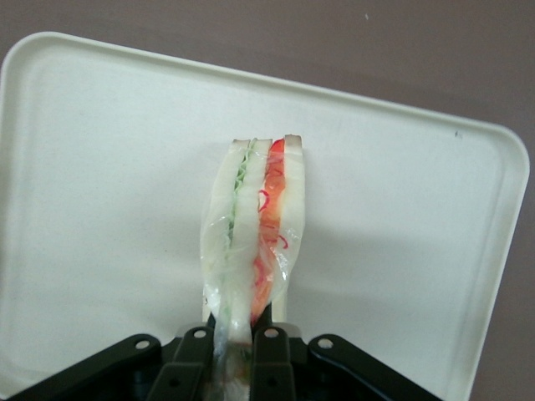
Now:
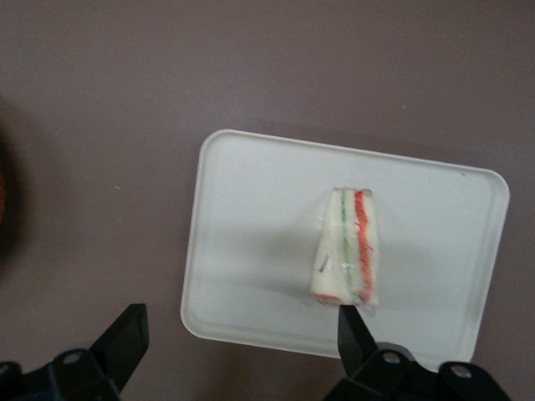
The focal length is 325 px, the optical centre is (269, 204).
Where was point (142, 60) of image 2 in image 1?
out of view
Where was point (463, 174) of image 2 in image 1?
[456, 135]
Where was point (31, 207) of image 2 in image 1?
out of view
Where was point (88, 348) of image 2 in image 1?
on the gripper
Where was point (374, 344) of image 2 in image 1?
on the gripper
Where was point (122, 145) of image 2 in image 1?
out of view
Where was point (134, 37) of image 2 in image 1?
out of view
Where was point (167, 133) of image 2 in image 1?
out of view
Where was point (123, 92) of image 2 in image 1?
out of view
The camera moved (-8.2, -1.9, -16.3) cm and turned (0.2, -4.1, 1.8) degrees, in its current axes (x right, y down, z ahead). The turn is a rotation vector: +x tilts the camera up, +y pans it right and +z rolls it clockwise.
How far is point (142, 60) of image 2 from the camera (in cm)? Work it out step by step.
In image 1: out of view, so can't triangulate
Depth by eye: about 39.0 cm
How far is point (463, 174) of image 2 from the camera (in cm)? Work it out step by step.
In image 1: (456, 135)
Lens distortion: small
Without the rotation = (456, 135) rotated by (-0.2, 4.1, -1.8) degrees = (486, 127)
Shift in y = 127 - 174 = -47 px
Pixels from centre = 127 - 204 = -77 px
Depth = (focal length * move down - pixels from centre * move ahead) / shift = (325 * (-1.9) - (-77) * (-16.3)) / (-47) = (-617.5 - 1255.1) / (-47) = -1872.6 / (-47) = 39.8 cm
